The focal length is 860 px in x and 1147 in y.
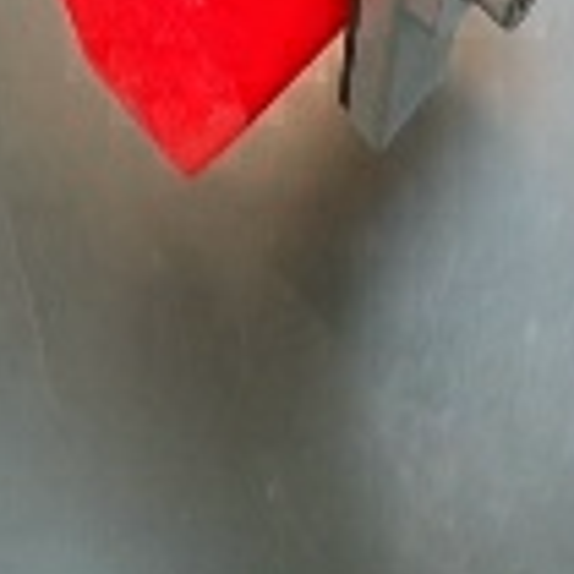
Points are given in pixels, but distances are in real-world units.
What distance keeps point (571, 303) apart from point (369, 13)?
0.236ft

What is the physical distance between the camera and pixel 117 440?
0.515 feet

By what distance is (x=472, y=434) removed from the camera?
6.34 inches

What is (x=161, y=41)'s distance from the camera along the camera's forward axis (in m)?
0.126

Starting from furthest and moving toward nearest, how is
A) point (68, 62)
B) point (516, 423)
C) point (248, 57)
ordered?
point (68, 62) → point (516, 423) → point (248, 57)

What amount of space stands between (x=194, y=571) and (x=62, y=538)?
0.91 inches

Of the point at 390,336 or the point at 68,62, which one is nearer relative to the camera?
the point at 390,336

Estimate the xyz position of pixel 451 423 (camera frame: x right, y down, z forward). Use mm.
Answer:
(29, 18, 161)

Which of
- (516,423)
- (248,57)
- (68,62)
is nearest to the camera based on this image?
(248,57)

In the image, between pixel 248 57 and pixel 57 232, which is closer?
pixel 248 57

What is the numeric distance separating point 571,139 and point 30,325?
117 millimetres

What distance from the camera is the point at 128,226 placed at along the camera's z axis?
0.173 metres

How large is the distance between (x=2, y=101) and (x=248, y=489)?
0.085 meters

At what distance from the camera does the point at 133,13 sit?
0.416ft

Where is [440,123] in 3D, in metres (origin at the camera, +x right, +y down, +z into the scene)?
(0.033, -0.027, 0.187)

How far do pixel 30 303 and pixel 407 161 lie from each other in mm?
81

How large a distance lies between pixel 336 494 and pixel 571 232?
0.065m

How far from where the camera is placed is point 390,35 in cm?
12.4

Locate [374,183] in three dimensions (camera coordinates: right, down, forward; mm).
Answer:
(18, -17, 180)

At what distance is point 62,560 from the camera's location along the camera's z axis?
0.487ft

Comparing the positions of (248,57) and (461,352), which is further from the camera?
(461,352)

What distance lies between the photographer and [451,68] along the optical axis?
19.3 cm

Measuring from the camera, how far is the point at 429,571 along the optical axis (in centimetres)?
15.2
